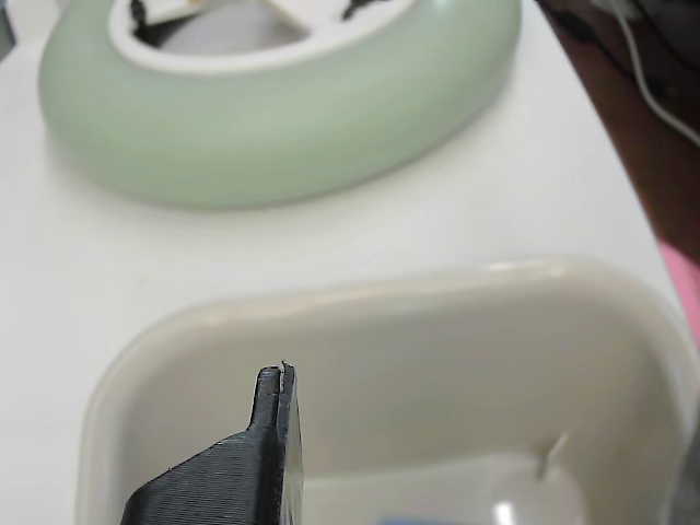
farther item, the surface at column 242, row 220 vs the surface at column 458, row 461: surface at column 242, row 220
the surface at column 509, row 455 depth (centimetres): 33.7
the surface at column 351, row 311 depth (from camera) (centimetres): 26.8
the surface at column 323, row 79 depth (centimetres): 38.4
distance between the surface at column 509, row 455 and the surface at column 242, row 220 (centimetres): 21.6
